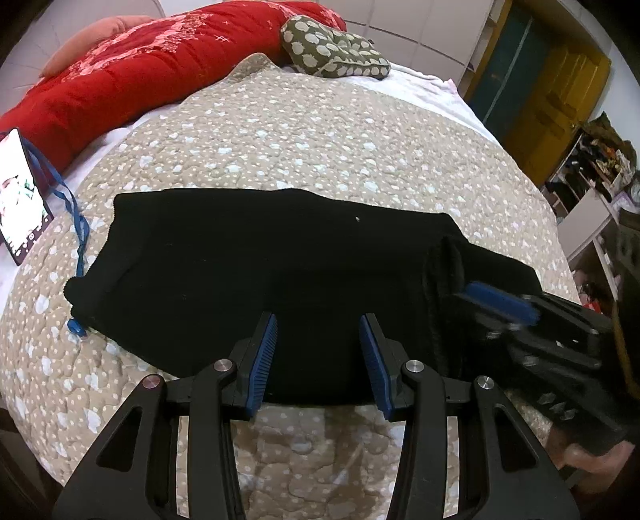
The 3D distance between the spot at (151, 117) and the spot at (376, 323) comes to 40.8 centimetres.
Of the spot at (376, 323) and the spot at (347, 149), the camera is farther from the spot at (347, 149).
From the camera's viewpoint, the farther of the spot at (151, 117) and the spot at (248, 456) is the spot at (151, 117).
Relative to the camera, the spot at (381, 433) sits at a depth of 12.1 centimetres.
